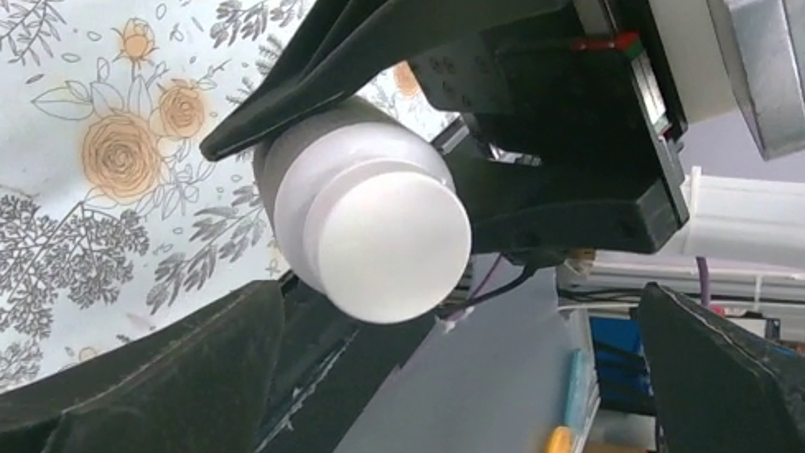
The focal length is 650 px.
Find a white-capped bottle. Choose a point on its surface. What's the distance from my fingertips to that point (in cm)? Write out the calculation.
Where the fingertips would meet: at (460, 298), depth ≈ 14.9 cm
White-capped bottle: at (367, 214), depth ≈ 14.7 cm
Forward = object depth - fingertip depth = 14.7 - 14.9 = -0.2 cm
Right of the fingertips ≈ -2.1 cm
Down from the fingertips ≈ -1.9 cm
Total distance = √(forward² + right² + down²) = √((-0.2)² + (-2.1)² + (-1.9)²) = 2.8 cm
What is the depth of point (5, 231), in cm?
25.2
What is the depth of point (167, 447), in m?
0.09
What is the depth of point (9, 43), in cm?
25.1
